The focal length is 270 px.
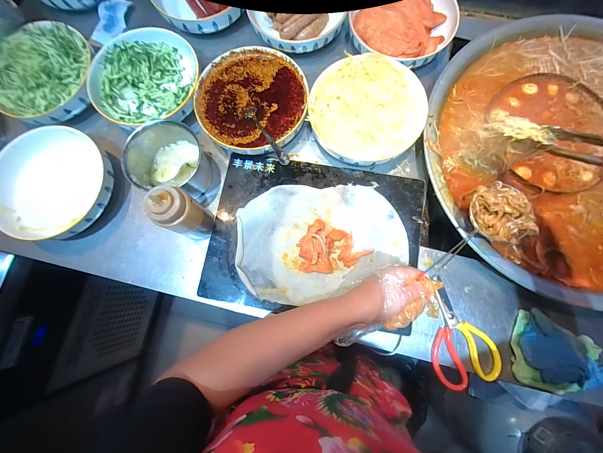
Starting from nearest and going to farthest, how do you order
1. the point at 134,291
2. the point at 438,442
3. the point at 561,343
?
the point at 561,343
the point at 134,291
the point at 438,442

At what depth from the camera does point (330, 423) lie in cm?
23.7

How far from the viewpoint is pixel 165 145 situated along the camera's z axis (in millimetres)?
573

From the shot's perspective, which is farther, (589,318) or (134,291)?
(134,291)

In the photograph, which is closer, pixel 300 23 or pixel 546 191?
pixel 546 191

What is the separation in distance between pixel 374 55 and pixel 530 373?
0.655m

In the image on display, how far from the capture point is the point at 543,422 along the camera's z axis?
678 millimetres

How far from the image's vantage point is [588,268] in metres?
0.485

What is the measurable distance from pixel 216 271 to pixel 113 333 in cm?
66.2

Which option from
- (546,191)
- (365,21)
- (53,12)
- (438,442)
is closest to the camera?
(546,191)

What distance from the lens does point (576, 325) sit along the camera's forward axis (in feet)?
1.613

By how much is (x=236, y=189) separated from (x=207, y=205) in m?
0.083

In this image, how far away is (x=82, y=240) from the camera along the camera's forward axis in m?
0.558

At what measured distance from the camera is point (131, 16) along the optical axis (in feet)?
2.250

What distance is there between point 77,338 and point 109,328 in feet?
0.333

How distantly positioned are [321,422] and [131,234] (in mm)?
516

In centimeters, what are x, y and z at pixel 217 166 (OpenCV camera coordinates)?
(-18.4, -13.2, 59.4)

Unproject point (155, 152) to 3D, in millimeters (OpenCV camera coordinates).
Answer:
(-307, -155, 568)

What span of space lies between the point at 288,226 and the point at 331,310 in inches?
9.06

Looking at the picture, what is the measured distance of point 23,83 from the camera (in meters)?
0.570

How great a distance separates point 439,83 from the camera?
54.9cm

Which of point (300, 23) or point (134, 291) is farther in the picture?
point (134, 291)

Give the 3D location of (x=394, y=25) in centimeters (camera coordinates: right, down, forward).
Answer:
(19.4, -41.8, 56.4)
